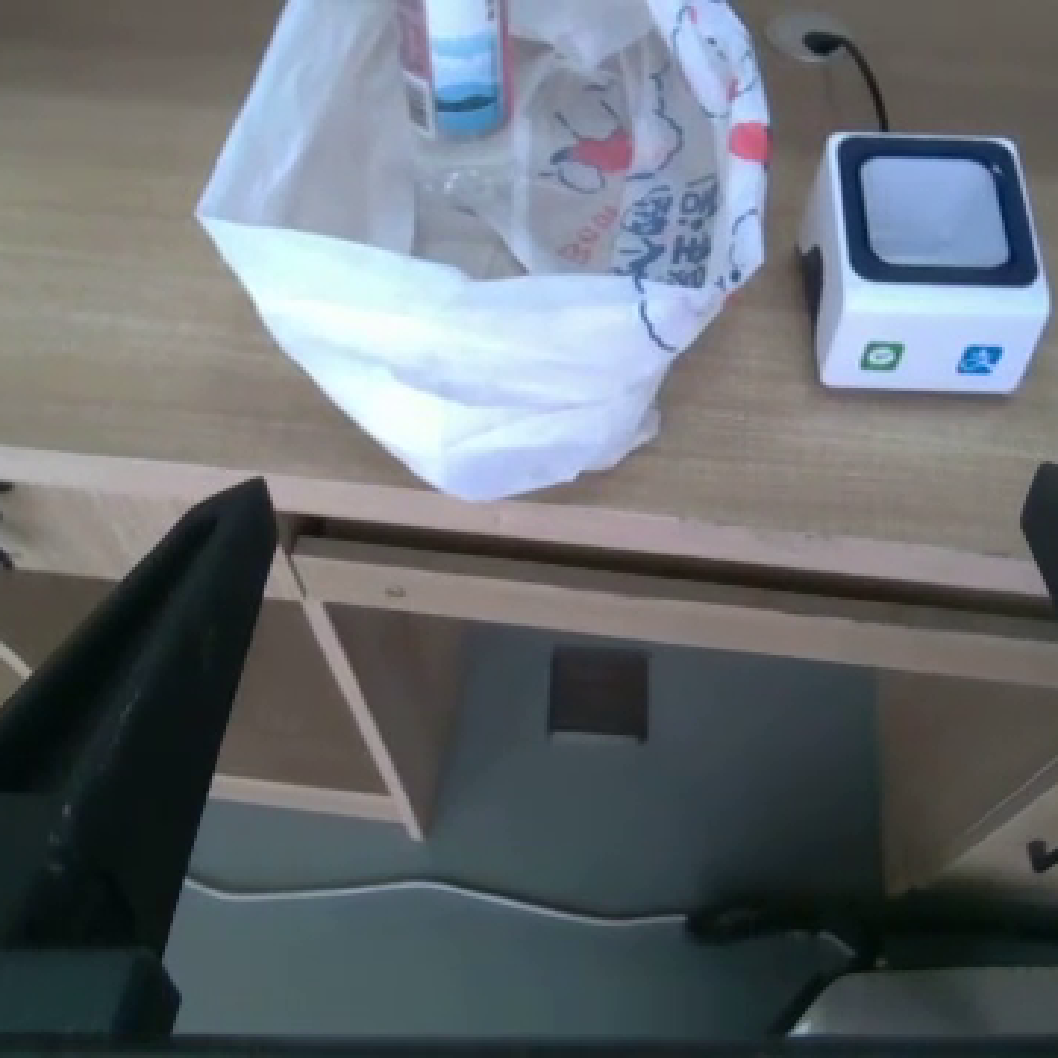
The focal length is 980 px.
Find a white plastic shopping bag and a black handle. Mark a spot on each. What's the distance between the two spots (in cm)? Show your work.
White plastic shopping bag: pixel (492, 354), depth: about 38.9 cm
Black handle: pixel (1047, 856), depth: about 77.1 cm
Offset across the image: about 52.6 cm
Depth offset = 77.1 - 38.9 = 38.2 cm
Distance = sqrt(offset across the image^2 + depth offset^2) = sqrt(52.6^2 + 38.2^2) = 65.0 cm
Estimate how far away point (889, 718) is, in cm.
107.7
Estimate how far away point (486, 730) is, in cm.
111.6
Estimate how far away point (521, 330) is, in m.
0.39
